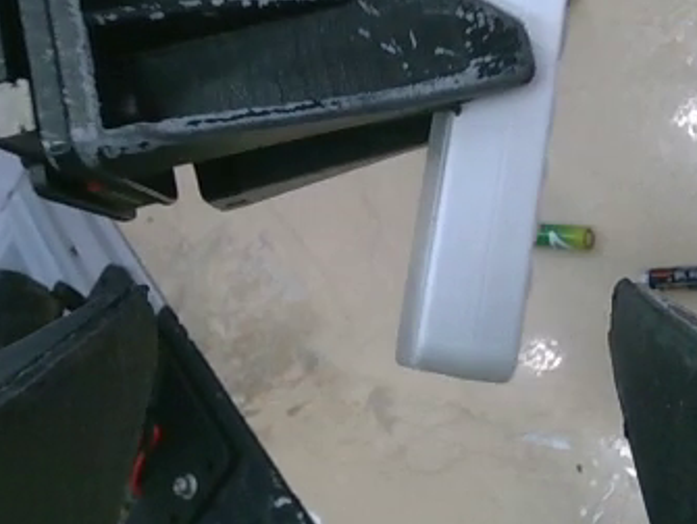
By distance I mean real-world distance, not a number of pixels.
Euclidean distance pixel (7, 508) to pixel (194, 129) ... 0.069 meters
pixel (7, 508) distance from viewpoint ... 0.096 meters
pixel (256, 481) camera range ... 0.453 meters
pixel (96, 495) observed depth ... 0.124 meters
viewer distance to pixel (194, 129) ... 0.142 meters
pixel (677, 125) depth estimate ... 0.334 meters
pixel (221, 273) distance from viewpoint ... 0.516 meters
